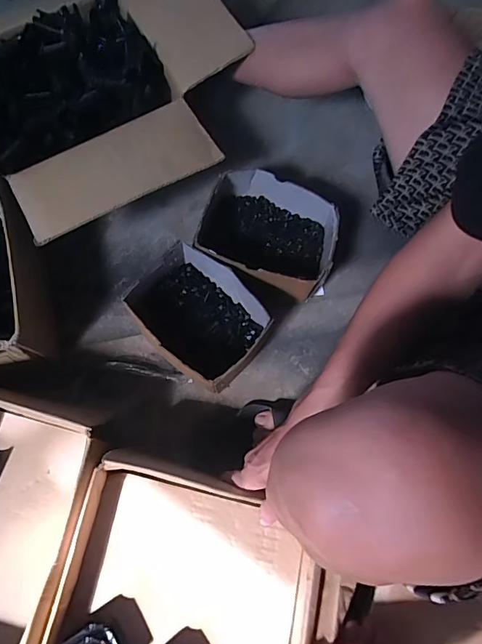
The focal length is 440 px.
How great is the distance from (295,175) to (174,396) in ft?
1.494

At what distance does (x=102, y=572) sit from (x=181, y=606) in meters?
0.103

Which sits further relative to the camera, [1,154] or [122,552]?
[1,154]

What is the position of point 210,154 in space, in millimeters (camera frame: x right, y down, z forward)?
(-46, -247, 638)

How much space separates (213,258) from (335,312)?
0.229 meters

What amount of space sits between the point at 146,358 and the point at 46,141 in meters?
0.367

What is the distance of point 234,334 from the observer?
698 millimetres

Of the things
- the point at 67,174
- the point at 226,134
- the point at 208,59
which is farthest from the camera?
the point at 226,134

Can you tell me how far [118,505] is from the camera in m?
0.543

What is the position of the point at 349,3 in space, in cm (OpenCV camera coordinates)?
(25.9, -77.2, 107.2)

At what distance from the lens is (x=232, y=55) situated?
0.682 metres

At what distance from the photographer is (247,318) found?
0.707 m

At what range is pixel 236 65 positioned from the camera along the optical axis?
724 mm

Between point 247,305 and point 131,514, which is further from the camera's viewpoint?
point 247,305

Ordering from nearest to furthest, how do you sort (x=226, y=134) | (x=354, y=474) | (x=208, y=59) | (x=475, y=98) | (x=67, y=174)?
(x=354, y=474), (x=475, y=98), (x=67, y=174), (x=208, y=59), (x=226, y=134)

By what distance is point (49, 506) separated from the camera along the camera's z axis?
543mm

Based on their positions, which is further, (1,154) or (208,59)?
(208,59)

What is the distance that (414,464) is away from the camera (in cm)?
22.0

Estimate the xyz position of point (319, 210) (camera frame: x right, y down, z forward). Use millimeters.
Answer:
(125, -181, 720)

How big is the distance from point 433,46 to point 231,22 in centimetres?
31.3

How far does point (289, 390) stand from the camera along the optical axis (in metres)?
0.696

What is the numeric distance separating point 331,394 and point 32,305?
461 millimetres

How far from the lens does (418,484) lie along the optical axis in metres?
0.218
